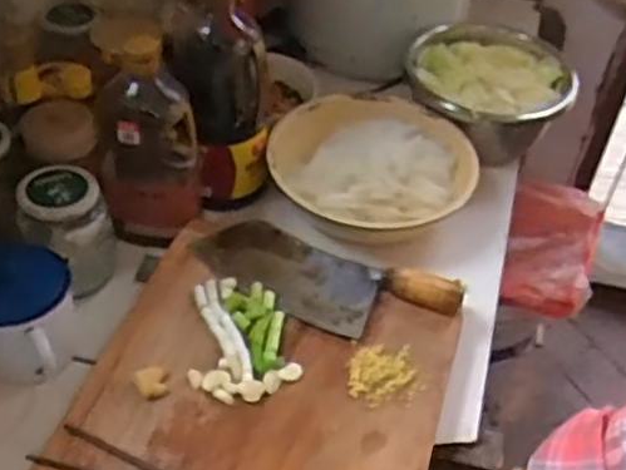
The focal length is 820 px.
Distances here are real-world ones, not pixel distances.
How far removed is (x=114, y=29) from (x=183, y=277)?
1.234 ft

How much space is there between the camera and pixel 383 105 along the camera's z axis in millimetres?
1036

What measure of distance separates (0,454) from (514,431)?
121.3 centimetres

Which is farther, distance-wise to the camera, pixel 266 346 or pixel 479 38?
pixel 479 38

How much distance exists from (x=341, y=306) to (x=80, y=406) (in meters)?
0.261

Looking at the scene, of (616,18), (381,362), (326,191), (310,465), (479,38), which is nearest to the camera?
(310,465)

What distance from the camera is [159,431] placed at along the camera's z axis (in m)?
0.709

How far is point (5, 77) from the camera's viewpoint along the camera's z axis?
863mm

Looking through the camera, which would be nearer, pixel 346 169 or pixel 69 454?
pixel 69 454

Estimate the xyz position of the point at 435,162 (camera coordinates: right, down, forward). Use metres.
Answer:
(0.145, -0.086, 0.962)

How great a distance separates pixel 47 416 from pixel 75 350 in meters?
0.086

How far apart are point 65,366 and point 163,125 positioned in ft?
0.859

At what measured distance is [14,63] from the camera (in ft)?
2.886

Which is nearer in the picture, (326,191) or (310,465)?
(310,465)

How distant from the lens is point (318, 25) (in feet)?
4.023

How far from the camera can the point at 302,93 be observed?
3.870 ft

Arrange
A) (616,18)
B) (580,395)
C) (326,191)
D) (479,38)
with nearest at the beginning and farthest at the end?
1. (326,191)
2. (479,38)
3. (616,18)
4. (580,395)

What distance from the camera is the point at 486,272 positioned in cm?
93.3

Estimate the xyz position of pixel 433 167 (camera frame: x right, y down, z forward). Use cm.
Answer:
(14.2, -7.9, 95.6)

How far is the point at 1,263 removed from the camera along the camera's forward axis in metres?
0.765

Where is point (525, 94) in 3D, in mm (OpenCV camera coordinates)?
(271, -179, 1038)

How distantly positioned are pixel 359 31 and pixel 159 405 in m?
0.698

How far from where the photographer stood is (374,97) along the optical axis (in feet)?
3.475
